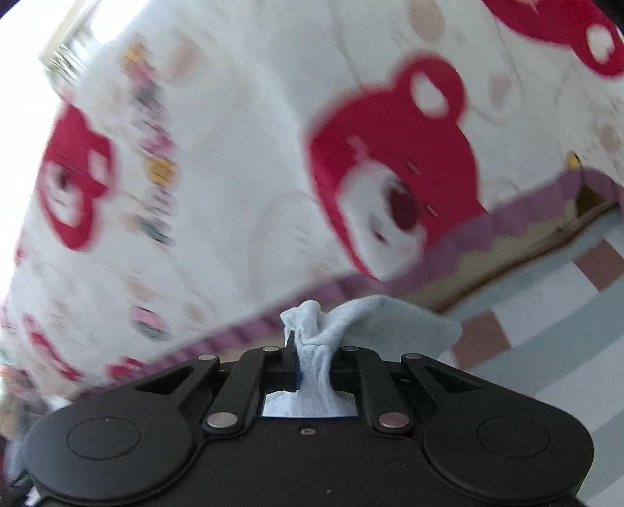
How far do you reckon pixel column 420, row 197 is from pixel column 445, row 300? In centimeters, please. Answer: 18.0 cm.
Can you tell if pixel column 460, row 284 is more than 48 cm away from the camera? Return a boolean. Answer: False
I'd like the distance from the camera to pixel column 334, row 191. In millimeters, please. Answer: 245 mm.
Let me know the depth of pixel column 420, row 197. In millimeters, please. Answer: 253 mm.
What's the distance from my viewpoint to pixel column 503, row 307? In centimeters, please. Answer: 29.8 cm.
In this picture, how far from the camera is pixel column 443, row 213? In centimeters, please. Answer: 26.3 cm.
